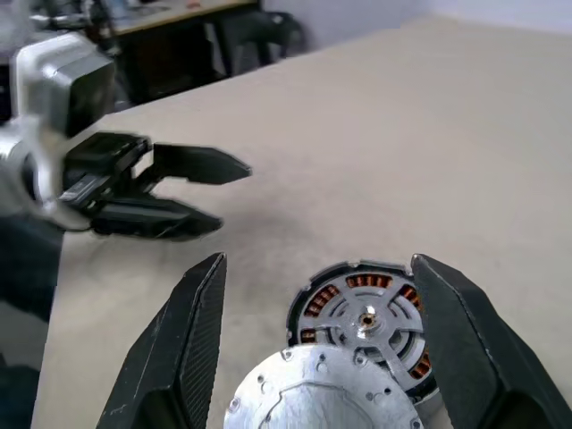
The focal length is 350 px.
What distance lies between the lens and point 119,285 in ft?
0.928

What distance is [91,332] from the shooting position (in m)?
0.249

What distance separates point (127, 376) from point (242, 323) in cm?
16.7

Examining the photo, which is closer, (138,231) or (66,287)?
(138,231)

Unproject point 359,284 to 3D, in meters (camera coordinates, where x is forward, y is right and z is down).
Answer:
(0.207, 0.045, 0.041)

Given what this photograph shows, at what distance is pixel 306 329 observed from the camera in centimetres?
19.2

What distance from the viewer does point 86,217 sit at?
0.205 meters

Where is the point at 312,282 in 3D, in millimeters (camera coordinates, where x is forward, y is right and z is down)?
(213, 18, 41)

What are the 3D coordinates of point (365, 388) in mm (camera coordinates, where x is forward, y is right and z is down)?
(139, 33, 69)

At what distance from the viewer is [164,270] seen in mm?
285

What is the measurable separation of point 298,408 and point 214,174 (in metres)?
0.167

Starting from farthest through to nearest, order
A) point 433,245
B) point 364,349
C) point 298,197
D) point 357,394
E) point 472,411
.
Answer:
1. point 298,197
2. point 433,245
3. point 364,349
4. point 357,394
5. point 472,411

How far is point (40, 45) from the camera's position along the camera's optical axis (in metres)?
0.179

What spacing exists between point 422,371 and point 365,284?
57 millimetres

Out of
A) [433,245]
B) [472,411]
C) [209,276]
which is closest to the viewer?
[472,411]

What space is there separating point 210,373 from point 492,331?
61 millimetres

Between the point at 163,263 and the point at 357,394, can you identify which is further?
the point at 163,263

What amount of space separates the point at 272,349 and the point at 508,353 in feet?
0.520

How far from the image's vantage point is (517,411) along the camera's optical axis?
0.062 meters

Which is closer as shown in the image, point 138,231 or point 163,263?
point 138,231

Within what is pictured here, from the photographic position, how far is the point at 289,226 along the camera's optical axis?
29.7 centimetres

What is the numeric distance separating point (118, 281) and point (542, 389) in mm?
288

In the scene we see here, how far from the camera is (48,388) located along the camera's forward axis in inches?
8.68
